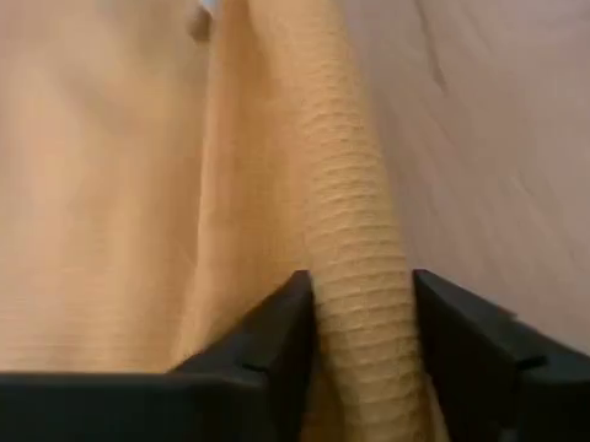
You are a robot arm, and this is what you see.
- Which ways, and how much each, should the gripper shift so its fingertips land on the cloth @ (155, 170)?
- 74 mm left, 24 mm up and 52 mm forward.
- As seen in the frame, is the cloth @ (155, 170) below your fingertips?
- No.
